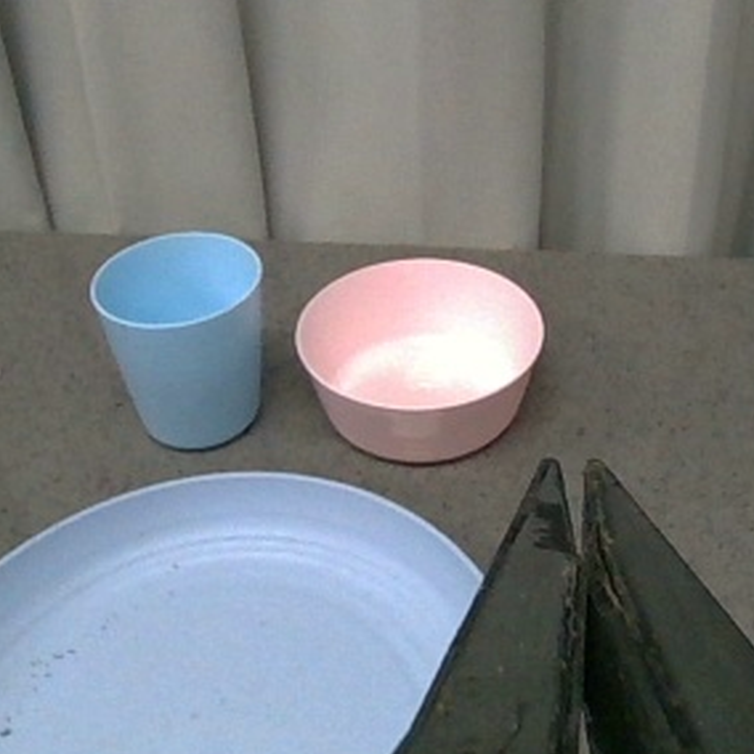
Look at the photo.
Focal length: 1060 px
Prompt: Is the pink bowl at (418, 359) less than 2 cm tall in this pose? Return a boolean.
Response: False

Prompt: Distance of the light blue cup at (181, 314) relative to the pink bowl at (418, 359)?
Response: Approximately 12.4 cm.

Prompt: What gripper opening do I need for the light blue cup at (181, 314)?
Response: Approximately 6.6 cm.

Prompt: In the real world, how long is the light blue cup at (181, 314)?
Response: Approximately 10.1 cm.

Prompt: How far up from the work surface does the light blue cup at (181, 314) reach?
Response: Approximately 8.5 cm.

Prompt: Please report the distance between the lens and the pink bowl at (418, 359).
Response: Approximately 55.9 cm.

